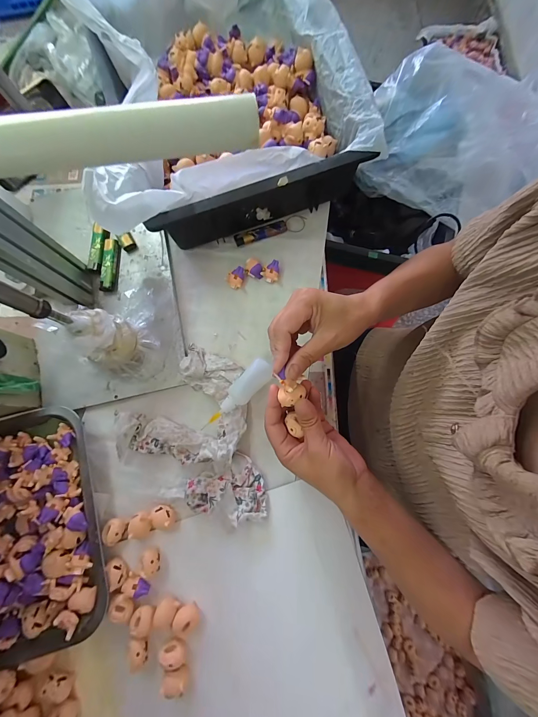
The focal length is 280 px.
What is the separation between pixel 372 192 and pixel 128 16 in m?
0.521

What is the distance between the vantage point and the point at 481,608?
285 mm

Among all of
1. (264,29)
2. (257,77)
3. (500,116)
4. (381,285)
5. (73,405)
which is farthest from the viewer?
(500,116)

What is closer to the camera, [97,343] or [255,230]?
[97,343]

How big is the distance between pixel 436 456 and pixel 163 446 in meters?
0.329

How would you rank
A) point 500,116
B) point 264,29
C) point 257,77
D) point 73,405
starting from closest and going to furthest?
point 73,405
point 257,77
point 264,29
point 500,116

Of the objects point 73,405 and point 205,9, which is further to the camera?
point 205,9

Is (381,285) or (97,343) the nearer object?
(97,343)

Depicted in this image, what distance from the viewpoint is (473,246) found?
307 millimetres

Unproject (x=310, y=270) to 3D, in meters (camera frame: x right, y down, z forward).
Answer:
(0.062, -0.134, 0.425)

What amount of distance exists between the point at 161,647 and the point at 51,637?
12.0 cm

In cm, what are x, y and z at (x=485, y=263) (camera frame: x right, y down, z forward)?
(19.9, -8.7, 25.9)

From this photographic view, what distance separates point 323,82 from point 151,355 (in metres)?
0.453

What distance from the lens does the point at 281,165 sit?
1.155 feet

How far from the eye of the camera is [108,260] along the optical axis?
1.352ft

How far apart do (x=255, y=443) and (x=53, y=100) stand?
1.989ft

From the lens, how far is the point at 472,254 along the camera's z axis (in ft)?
1.022

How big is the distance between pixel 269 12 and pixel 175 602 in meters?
0.862

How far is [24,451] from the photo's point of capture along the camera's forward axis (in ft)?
1.139

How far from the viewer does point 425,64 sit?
0.546m

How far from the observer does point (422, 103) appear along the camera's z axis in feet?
1.892

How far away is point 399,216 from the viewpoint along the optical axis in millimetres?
625

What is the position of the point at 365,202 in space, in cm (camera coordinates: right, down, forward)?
(21.9, -35.4, 63.8)
